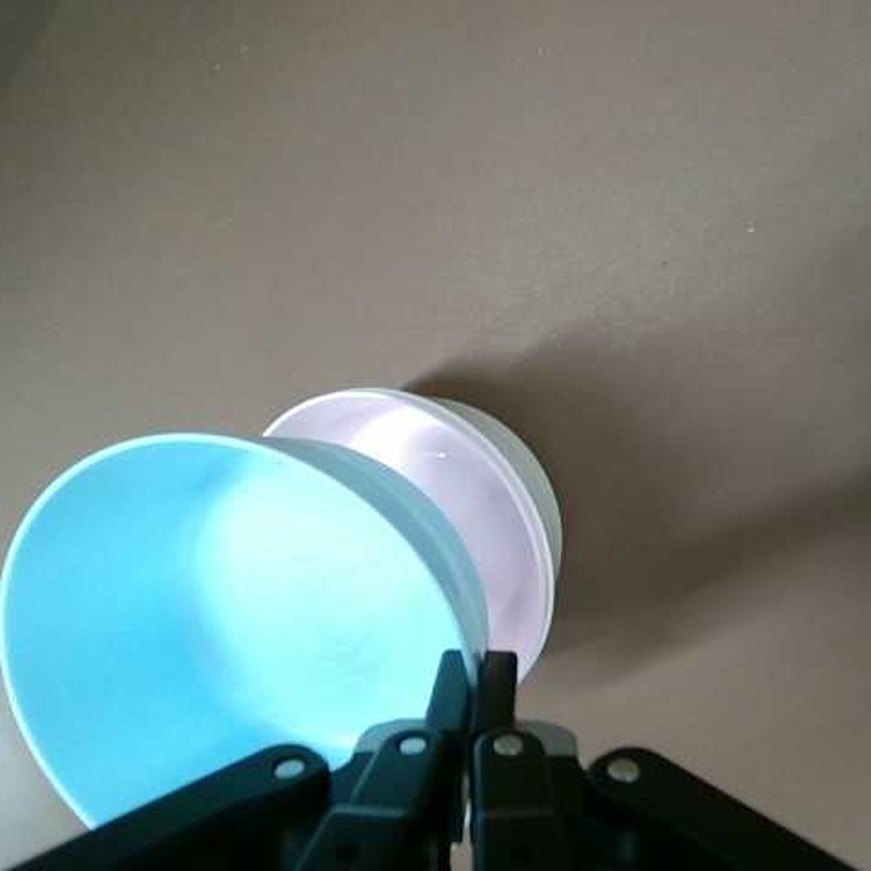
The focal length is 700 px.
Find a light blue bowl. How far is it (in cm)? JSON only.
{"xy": [220, 597], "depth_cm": 18.8}
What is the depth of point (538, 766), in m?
0.113
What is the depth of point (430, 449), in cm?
25.2
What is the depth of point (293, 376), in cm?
28.8
